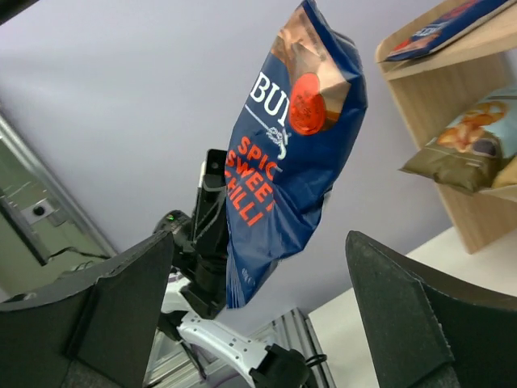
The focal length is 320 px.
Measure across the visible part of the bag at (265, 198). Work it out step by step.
Actual span ≈ 16.7 cm
Opposite edges: (225, 289), (339, 34)
Apparent span = √((339 - 225)² + (289 - 34)²) = 279 px
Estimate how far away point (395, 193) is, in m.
0.796
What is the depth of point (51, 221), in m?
0.726
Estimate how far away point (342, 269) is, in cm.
83.8
